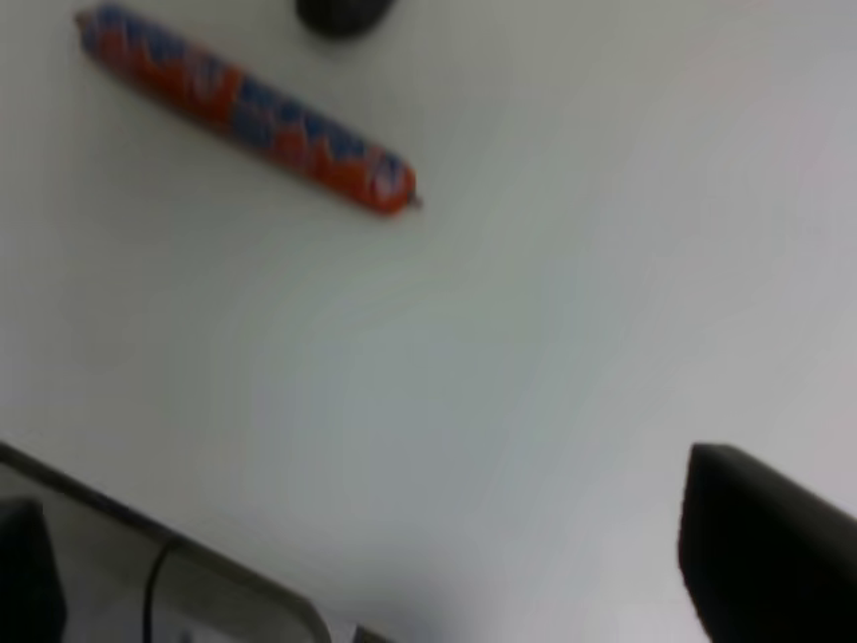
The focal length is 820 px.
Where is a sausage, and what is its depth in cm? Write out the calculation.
Location: (248, 111)
Edges: (233, 138), (262, 83)
Size in the image = sqrt((262 - 233)**2 + (138 - 83)**2) = 62 px
Actual size ~ 2.6 cm
Depth = focal length * actual size / size in the image = 820 * 2.6 / 62 = 34.4 cm
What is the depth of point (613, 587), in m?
0.363
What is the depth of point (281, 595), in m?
0.363
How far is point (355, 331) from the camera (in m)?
0.370
